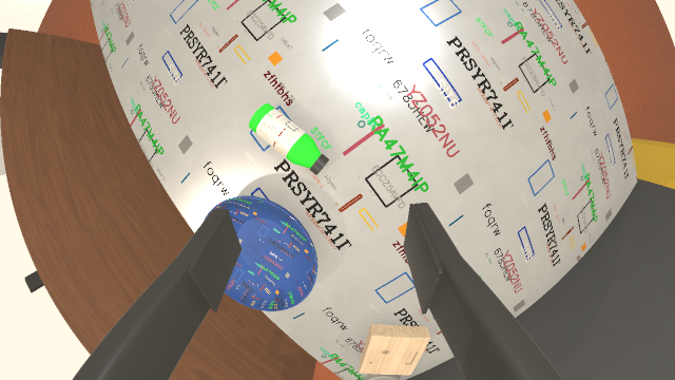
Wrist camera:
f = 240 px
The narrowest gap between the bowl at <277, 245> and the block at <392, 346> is 15 cm.
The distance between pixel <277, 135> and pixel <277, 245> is 19 cm.
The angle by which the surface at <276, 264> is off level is 0 deg.
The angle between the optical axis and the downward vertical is 13 deg.
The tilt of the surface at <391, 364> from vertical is 90 deg.
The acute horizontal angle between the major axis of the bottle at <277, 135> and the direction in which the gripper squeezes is 41 deg.
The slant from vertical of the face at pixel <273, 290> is 53 deg.
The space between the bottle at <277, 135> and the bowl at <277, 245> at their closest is 6 cm.
